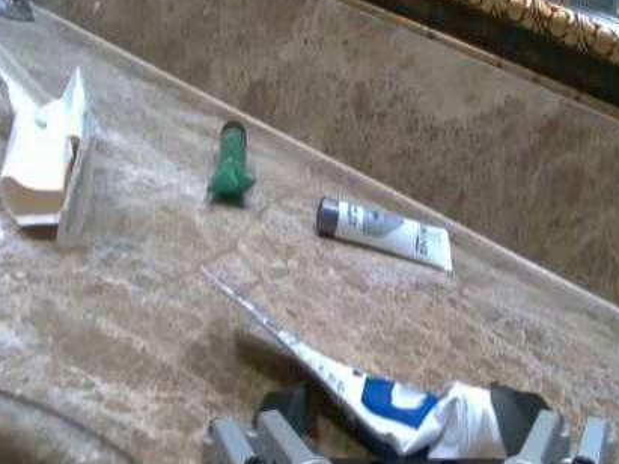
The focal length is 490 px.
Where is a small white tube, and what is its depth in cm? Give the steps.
Pixel: (383, 234)
Endpoints: (316, 212), (450, 251)
Size in the image = √((450 − 316)² + (251 − 212)²) = 140 px
True size ≈ 11.7 cm
Depth = focal length × true size ÷ size in the image = 490 × 11.7 ÷ 140 = 41.0 cm
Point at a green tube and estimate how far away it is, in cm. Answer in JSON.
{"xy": [232, 164], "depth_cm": 37.8}
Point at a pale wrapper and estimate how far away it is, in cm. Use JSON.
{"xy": [38, 151], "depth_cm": 30.1}
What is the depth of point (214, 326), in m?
0.26
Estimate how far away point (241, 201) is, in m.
0.39
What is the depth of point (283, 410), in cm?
15.7
